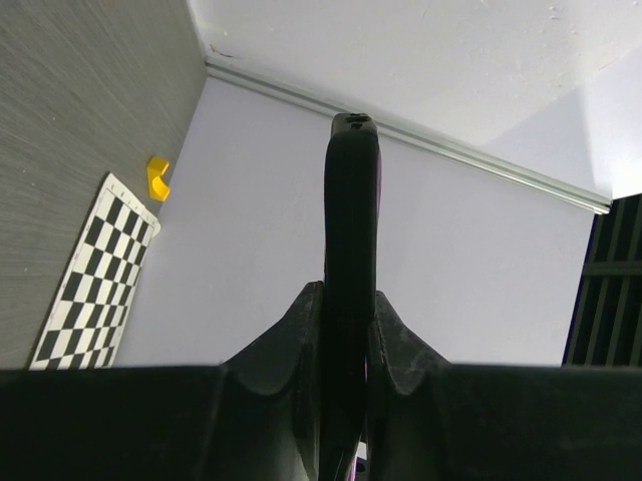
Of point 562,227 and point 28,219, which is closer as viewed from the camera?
point 28,219

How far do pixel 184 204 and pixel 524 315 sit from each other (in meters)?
0.768

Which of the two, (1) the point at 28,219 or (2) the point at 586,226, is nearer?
(1) the point at 28,219

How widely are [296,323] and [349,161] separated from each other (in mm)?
41

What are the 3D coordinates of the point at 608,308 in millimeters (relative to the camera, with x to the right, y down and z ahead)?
(1640, 387, 2343)

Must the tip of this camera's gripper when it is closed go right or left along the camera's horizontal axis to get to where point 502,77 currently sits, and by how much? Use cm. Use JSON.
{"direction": "right", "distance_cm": 27.3}

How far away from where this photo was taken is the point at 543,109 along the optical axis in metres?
0.697

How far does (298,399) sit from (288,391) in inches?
0.47

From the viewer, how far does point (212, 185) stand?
89.3 cm

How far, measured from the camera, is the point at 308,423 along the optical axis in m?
0.083

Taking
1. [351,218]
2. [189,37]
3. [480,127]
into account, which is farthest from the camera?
[480,127]

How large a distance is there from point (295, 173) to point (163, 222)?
0.924 feet

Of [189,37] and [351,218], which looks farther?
[189,37]

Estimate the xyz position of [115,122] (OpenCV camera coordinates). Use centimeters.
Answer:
(-25.0, -14.4, 54.5)

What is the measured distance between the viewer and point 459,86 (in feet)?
2.319

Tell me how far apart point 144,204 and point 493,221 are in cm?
71.1

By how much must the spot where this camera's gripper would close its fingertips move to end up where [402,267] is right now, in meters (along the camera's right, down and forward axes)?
(0.169, 0.038, 0.770)

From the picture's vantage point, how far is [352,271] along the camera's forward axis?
0.363 feet

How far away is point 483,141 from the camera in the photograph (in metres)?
0.880

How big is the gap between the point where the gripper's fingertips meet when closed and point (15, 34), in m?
0.349

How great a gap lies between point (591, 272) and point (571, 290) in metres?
1.888

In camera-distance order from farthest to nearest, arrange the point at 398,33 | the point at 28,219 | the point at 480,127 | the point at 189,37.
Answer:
the point at 480,127 > the point at 189,37 > the point at 398,33 > the point at 28,219

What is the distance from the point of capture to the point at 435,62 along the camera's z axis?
2.168 feet

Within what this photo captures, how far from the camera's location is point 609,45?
20.29 inches

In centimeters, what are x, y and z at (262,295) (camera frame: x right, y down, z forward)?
(-11.7, 11.1, 88.6)

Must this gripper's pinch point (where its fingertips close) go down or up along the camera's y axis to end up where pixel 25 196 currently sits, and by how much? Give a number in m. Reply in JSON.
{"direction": "up", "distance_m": 0.059}

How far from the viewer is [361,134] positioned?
103 mm
